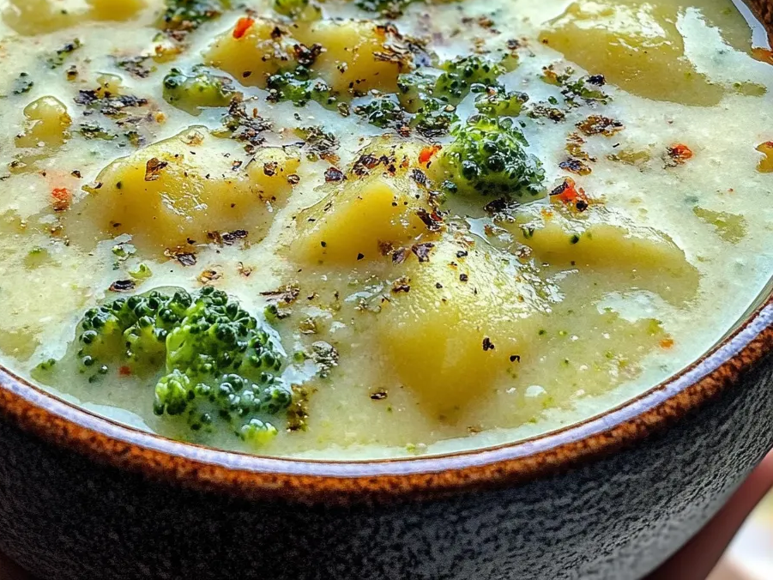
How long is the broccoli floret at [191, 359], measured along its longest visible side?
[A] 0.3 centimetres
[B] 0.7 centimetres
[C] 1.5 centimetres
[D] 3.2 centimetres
D
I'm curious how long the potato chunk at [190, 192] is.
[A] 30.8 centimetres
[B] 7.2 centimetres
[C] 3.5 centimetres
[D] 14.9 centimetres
C
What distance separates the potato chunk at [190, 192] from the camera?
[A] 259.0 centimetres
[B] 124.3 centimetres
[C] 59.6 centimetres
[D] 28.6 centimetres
D
